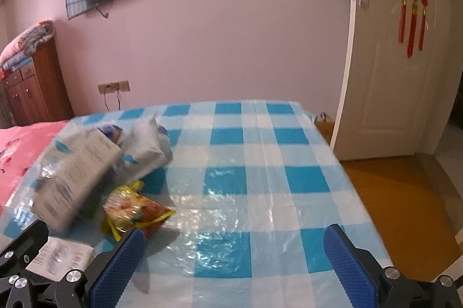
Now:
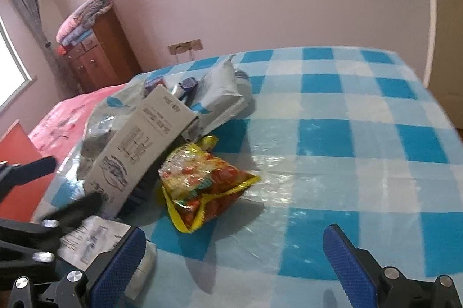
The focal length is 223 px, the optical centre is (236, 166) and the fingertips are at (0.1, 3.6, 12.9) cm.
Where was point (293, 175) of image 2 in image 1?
[200, 209]
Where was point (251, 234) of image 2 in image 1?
[172, 251]
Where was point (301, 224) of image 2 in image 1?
[207, 242]
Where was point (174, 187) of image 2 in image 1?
[116, 218]
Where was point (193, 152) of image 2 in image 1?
[127, 193]
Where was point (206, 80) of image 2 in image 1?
[135, 135]
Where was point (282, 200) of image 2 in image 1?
[192, 227]
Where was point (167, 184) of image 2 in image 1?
[111, 216]
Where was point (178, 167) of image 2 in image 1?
[117, 203]
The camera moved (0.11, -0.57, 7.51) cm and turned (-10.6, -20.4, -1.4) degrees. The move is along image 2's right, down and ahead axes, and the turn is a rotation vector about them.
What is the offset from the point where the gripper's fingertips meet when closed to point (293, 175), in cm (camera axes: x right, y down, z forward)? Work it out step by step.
In image 1: (200, 209)
Lens distortion: too large to triangulate
Depth by eye ≈ 19.4 cm
Right of the camera = (x − centre x) × depth / focal length = (293 − 236) × 19.4 / 223 = 5.0 cm
Down from the camera = (y − centre y) × depth / focal length = (175 − 166) × 19.4 / 223 = 0.8 cm
From the fingertips = (right, down, depth) − fingertips = (5.0, 0.8, 19.4) − (0.1, 3.6, 12.9) = (4.9, -2.8, 6.5) cm
Between the fingers? no
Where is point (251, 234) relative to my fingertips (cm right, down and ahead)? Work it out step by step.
In image 1: (172, 251)
Lens distortion: too large to triangulate
Depth by eye ≈ 16.8 cm
Right of the camera ≈ 1.2 cm
Down from the camera ≈ 5.3 cm
From the fingertips = (right, down, depth) − fingertips = (1.2, 5.3, 16.8) − (0.1, 3.6, 12.9) = (1.1, 1.7, 3.9) cm
Between the fingers? no
